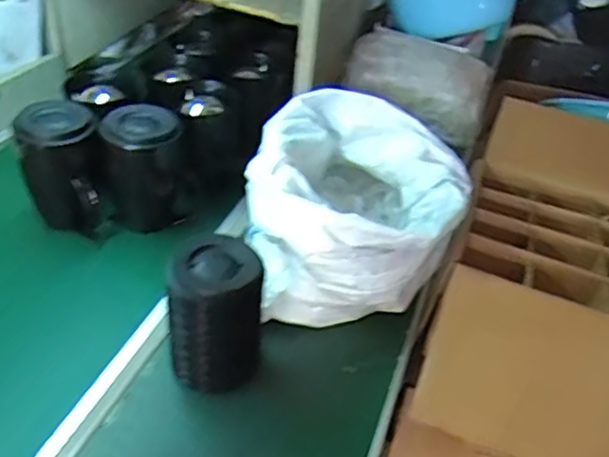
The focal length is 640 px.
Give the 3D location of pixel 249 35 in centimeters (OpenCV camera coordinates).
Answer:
(-11.7, -40.6, 135.5)

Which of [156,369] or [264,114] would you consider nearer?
[156,369]

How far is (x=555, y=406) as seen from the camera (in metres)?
0.89

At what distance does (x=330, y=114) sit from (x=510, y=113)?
1.645ft

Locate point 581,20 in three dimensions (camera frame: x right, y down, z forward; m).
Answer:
(1.006, -0.758, 2.346)

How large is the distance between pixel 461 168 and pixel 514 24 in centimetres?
144.8

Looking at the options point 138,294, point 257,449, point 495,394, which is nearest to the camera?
point 257,449

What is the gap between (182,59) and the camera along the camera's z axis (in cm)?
126.0

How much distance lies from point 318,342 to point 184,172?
376 mm

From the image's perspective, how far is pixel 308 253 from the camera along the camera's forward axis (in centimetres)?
87.5

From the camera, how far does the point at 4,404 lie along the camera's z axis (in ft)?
3.69

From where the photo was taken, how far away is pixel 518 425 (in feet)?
3.01

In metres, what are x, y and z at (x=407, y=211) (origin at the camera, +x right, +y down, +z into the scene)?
(0.169, -0.027, 1.056)

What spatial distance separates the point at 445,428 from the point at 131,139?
25.76 inches

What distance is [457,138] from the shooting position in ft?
4.94

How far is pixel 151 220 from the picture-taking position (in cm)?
110.2

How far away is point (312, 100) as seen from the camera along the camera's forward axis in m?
1.12

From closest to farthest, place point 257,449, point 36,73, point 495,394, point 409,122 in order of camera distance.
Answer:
point 257,449 → point 495,394 → point 409,122 → point 36,73

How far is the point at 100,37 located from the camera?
4.938 ft

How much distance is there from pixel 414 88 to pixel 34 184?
844mm

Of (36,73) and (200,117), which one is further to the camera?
(36,73)

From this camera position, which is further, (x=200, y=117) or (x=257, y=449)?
(x=200, y=117)

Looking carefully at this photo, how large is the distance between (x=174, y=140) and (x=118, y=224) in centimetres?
19.2
